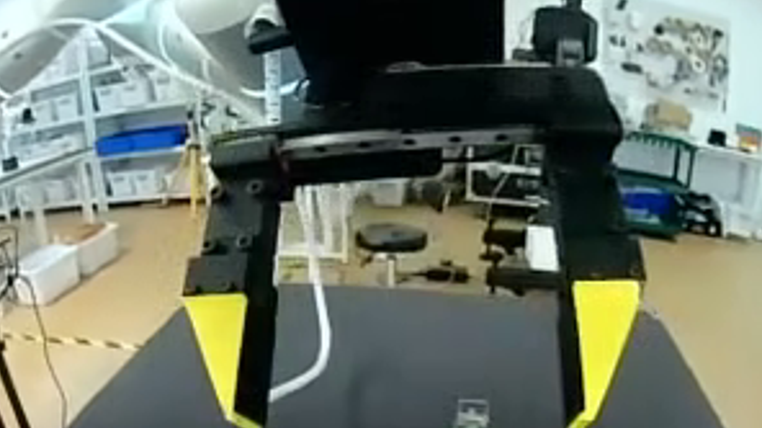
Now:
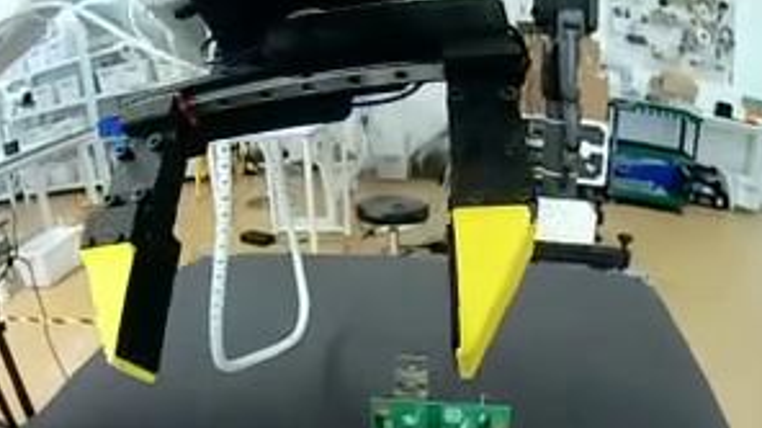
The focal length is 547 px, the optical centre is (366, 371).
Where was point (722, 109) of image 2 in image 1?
[715, 137]
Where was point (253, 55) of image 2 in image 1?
[354, 107]
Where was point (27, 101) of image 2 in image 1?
[26, 117]
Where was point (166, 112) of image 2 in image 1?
[263, 156]
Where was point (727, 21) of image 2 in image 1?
[721, 49]
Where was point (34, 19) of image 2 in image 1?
[55, 36]
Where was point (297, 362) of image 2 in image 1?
[324, 393]
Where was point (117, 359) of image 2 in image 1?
[234, 413]
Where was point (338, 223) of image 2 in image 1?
[335, 249]
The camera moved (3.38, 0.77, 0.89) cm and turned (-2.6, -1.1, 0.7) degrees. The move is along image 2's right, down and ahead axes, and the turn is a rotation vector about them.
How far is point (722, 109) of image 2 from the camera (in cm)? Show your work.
Match in image 1: (715, 137)
Lens distortion: too large to triangulate
Depth ≈ 337.4 cm
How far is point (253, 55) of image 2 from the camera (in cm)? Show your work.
Match in image 1: (354, 107)
Lens distortion: too large to triangulate
Depth ≈ 15.8 cm
